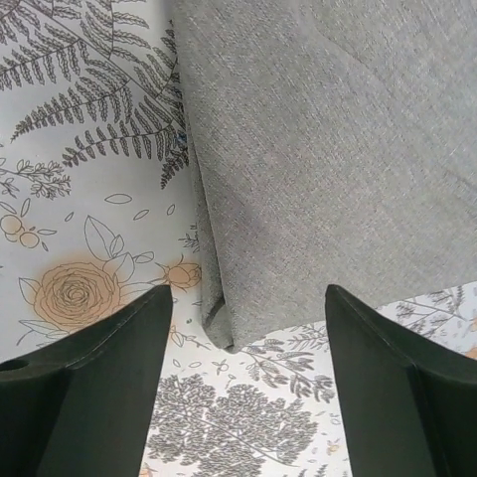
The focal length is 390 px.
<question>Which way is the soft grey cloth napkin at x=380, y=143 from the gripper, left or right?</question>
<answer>right</answer>
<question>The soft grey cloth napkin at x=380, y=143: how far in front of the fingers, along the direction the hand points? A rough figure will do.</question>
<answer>97 millimetres</answer>
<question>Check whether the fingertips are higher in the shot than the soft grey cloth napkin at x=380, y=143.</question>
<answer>no</answer>
